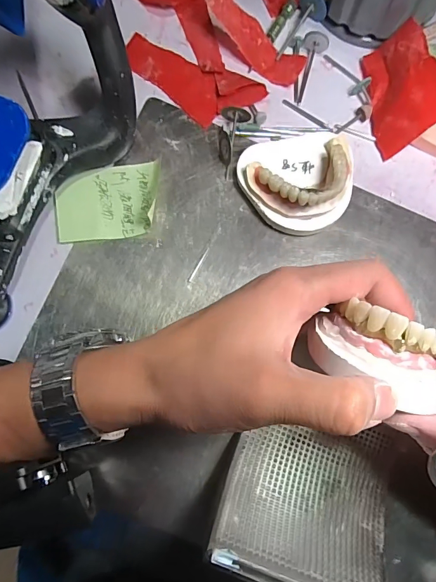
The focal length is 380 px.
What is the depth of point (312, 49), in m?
0.265
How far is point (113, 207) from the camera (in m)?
0.251
